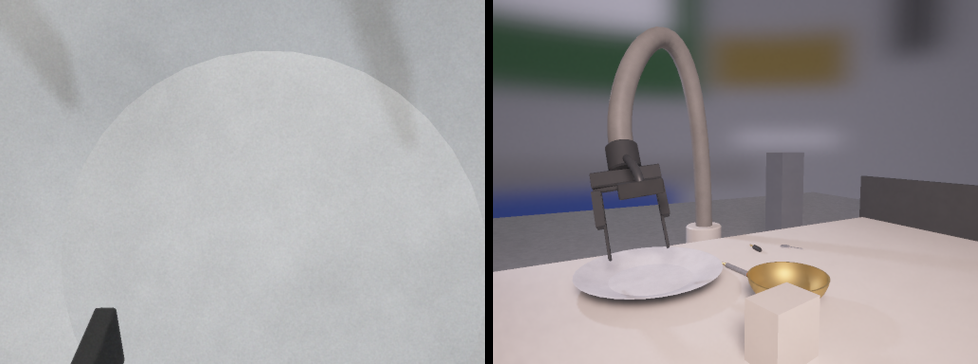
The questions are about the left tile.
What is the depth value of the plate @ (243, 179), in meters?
I'd estimate 0.138 meters.
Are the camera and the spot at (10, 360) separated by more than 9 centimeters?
yes
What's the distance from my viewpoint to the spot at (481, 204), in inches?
It's 5.1 inches away.
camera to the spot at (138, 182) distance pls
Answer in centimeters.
Somewhere near 14.3 centimeters.
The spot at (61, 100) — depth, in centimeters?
About 14.1 centimeters.
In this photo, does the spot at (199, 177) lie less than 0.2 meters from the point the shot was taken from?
yes
